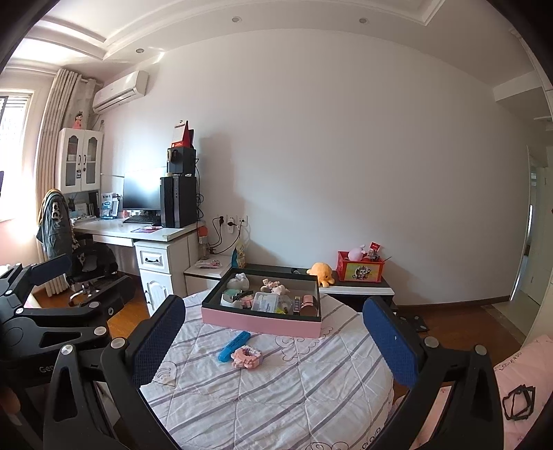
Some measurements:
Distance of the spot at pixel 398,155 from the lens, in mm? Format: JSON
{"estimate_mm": 1421}

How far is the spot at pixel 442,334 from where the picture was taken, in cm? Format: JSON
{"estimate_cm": 124.8}

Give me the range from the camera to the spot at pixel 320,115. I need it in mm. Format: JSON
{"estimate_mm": 1451}

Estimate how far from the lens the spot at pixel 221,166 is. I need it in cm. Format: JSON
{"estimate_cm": 162.7}

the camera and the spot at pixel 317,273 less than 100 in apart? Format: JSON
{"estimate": true}

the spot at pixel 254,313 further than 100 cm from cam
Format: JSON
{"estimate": false}

